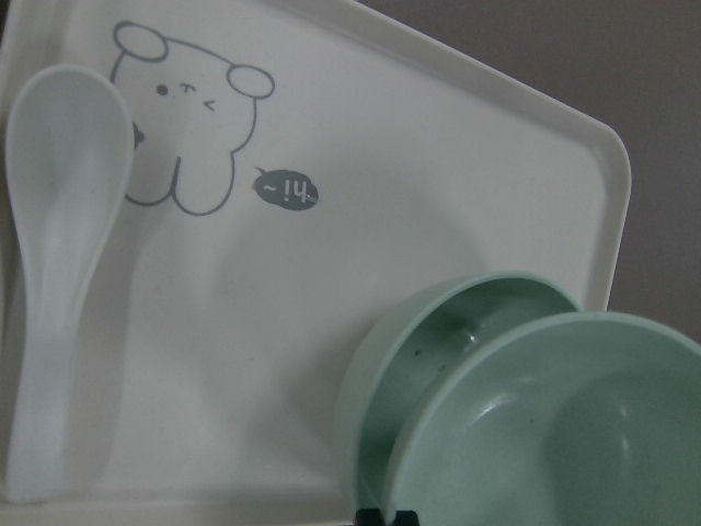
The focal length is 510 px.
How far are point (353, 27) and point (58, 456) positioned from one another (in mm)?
198

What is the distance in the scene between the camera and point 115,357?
0.189 meters

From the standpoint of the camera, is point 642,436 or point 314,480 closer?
point 642,436

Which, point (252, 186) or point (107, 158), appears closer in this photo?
point (107, 158)

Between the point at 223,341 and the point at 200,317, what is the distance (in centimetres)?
1.4

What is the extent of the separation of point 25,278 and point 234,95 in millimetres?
99

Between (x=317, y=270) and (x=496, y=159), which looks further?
(x=496, y=159)

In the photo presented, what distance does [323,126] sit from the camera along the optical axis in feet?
0.716

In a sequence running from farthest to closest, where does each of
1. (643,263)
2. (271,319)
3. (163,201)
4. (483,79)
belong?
(643,263), (483,79), (271,319), (163,201)

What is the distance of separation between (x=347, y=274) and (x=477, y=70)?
0.383ft

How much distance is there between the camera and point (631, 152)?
316 millimetres

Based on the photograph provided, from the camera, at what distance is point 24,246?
0.161 meters

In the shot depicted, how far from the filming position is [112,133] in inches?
6.51

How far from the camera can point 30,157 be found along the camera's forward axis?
0.158 meters

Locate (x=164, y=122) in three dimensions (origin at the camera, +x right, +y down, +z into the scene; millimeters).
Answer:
(-69, -53, 189)

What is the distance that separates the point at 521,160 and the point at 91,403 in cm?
23.1

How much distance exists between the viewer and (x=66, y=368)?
16.7 centimetres

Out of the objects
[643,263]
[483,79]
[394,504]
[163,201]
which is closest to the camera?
[394,504]

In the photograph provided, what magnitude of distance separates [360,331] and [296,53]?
0.124m

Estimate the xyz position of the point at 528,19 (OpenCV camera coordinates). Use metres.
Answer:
(0.093, -0.129, 0.267)

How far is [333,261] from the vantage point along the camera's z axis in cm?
22.7

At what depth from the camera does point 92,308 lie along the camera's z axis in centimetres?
18.3

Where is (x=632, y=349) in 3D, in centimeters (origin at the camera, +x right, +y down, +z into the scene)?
(10.3, 3.0, 18.7)
